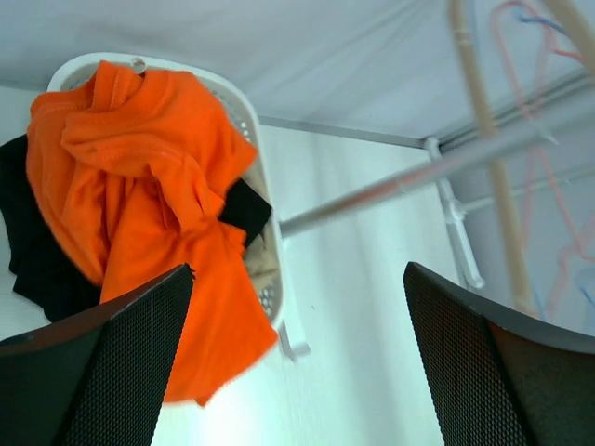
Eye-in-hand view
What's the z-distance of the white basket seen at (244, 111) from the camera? 49.0 centimetres
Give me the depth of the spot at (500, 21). 48.8 centimetres
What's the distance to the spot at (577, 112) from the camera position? 25.7 centimetres
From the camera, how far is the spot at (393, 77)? 57.9 centimetres
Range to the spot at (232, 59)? 46.1 centimetres
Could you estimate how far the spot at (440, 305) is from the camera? 11.0 centimetres
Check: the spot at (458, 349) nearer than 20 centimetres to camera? yes
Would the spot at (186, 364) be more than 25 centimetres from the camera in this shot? yes
